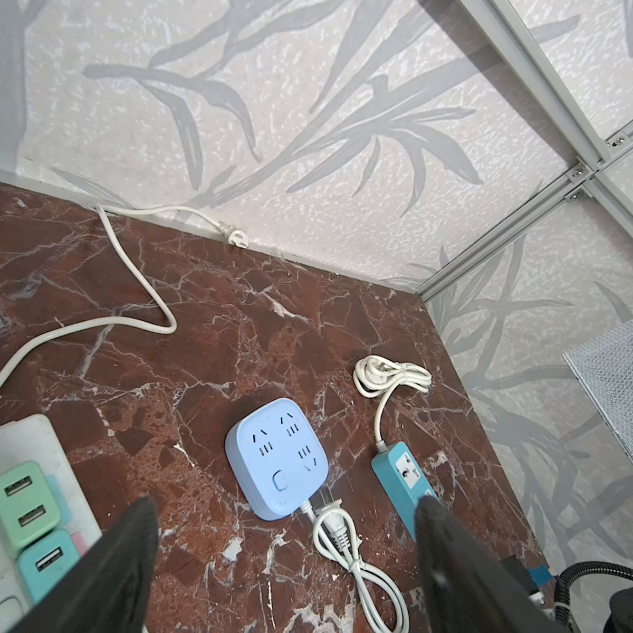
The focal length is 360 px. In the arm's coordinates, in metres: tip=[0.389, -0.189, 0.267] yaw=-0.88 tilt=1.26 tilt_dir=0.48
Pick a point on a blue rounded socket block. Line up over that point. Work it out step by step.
Blue rounded socket block: pixel (272, 444)
Spot straight below the gripper: (83, 607)
Error right in the image ≈ 0.133 m
Error up in the image ≈ 0.129 m
Image right, in the arm's axes = (cos(yaw), sin(yaw)) = (cos(-0.88), sin(-0.88)) = (0.637, -0.771)
Image up, in the arm's axes = (-sin(yaw), cos(yaw)) = (0.771, 0.637)
Move = error right × image right + error up × image up = 0.133 × (0.637, -0.771) + 0.129 × (0.771, 0.637) = (0.184, -0.020) m
Target = tip + move = (0.389, -0.189) + (0.184, -0.020) = (0.573, -0.209) m
Distance to move = √(0.184² + (-0.020)²) = 0.185 m
Already lined up (within 0.02 m)? 0.185 ≥ 0.02, so no
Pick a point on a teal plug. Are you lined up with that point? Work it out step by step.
Teal plug: pixel (51, 557)
Spot straight below the gripper: (83, 607)
Error right in the image ≈ -0.037 m
Error up in the image ≈ 0.015 m
Image right, in the arm's axes = (cos(yaw), sin(yaw)) = (cos(-0.88), sin(-0.88)) = (0.637, -0.771)
Image up, in the arm's axes = (-sin(yaw), cos(yaw)) = (0.771, 0.637)
Move = error right × image right + error up × image up = -0.037 × (0.637, -0.771) + 0.015 × (0.771, 0.637) = (-0.012, 0.038) m
Target = tip + move = (0.389, -0.189) + (-0.012, 0.038) = (0.377, -0.151) m
Distance to move = √((-0.012)² + 0.038²) = 0.040 m
Lined up (within 0.02 m)? 0.040 ≥ 0.02, so no
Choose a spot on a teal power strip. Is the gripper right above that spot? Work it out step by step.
Teal power strip: pixel (399, 473)
Spot straight below the gripper: (83, 607)
Error right in the image ≈ 0.324 m
Error up in the image ≈ 0.137 m
Image right, in the arm's axes = (cos(yaw), sin(yaw)) = (cos(-0.88), sin(-0.88)) = (0.637, -0.771)
Image up, in the arm's axes = (-sin(yaw), cos(yaw)) = (0.771, 0.637)
Move = error right × image right + error up × image up = 0.324 × (0.637, -0.771) + 0.137 × (0.771, 0.637) = (0.312, -0.163) m
Target = tip + move = (0.389, -0.189) + (0.312, -0.163) = (0.701, -0.352) m
Distance to move = √(0.312² + (-0.163)²) = 0.352 m
Lined up (within 0.02 m)? 0.352 ≥ 0.02, so no
